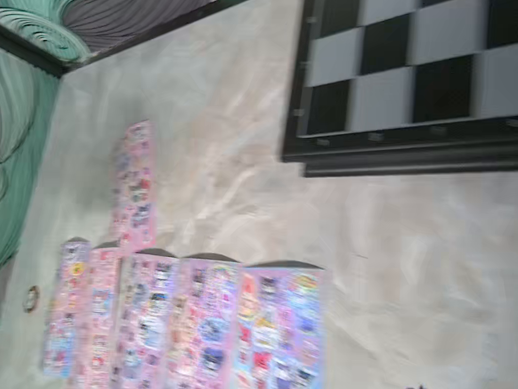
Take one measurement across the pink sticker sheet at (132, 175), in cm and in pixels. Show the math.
Real size ≈ 16.7 cm
Edge pixels: (132, 125), (132, 252)
Size in pixels = 252 − 125 = 127 px
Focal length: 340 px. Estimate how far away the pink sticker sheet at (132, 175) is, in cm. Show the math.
Depth = focal length × real size ÷ size in pixels = 340 × 16.7 ÷ 127 = 44.7 cm
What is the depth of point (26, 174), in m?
0.71
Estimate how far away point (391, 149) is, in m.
0.24
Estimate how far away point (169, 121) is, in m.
0.43
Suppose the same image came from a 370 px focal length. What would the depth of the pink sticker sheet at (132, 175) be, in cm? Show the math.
Depth = focal length × real size ÷ size in pixels = 370 × 16.7 ÷ 127 = 48.7 cm
